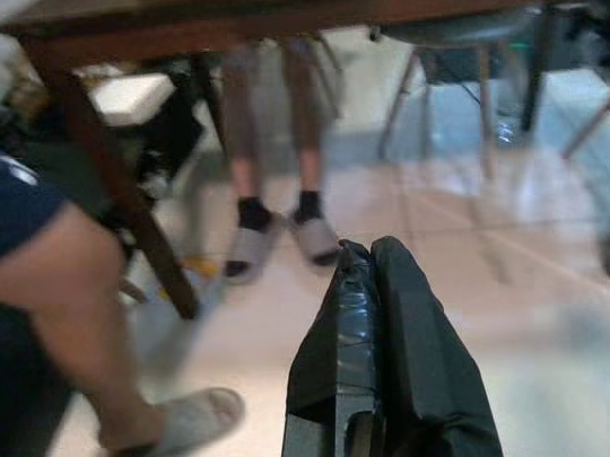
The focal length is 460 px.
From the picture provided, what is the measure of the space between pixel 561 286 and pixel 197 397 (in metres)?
0.81

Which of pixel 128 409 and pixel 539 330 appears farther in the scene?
pixel 539 330

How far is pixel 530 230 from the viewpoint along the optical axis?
1140 mm

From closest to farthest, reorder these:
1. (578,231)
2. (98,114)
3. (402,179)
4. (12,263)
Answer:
(12,263) → (98,114) → (578,231) → (402,179)

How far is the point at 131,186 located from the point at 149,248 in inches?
5.40

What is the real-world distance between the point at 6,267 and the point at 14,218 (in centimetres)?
5.3

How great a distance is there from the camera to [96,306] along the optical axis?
589 millimetres

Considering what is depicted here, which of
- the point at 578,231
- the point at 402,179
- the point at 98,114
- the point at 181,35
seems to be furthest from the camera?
the point at 402,179

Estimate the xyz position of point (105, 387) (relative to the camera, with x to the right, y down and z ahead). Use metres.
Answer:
(-0.286, 0.229, 0.684)

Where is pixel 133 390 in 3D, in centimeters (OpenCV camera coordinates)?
(-26.9, 25.7, 75.0)

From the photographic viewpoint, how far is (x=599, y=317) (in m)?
0.94

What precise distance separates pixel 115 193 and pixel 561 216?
104.5 centimetres

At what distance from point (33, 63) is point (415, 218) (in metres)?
0.90

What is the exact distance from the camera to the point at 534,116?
4.557 ft

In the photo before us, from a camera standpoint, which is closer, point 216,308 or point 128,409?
point 128,409

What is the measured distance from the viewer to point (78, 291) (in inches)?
21.97

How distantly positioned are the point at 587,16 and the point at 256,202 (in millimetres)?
909

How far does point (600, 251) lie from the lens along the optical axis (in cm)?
106.7

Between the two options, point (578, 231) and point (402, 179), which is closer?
point (578, 231)

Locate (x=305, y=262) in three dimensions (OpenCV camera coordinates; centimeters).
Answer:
(0.3, 8.5, 115.8)

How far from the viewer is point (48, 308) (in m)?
0.55

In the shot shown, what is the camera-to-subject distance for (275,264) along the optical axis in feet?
3.82

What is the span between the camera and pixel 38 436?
918 mm
